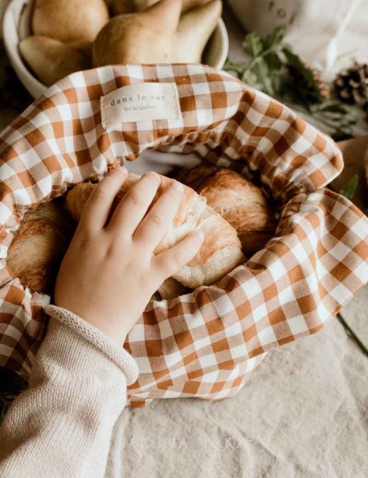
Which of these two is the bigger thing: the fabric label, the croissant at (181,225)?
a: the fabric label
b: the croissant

b: the croissant

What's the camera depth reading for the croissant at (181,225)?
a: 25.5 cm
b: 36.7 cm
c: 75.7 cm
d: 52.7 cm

d: 52.7 cm

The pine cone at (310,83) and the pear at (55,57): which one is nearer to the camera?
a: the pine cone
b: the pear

b: the pear

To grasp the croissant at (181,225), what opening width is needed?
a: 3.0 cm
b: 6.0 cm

b: 6.0 cm

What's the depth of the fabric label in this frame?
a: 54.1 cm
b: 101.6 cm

a: 54.1 cm

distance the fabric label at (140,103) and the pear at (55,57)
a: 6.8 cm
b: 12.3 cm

b: 12.3 cm

